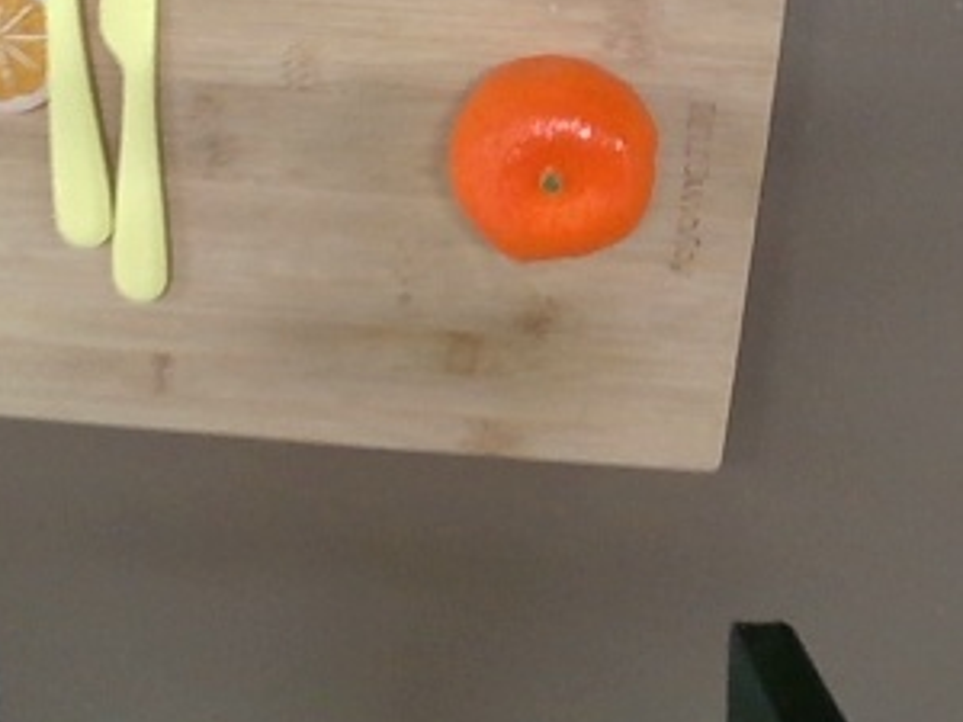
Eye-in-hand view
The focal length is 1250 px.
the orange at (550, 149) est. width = 7.0 cm.
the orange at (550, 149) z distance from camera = 41.7 cm.
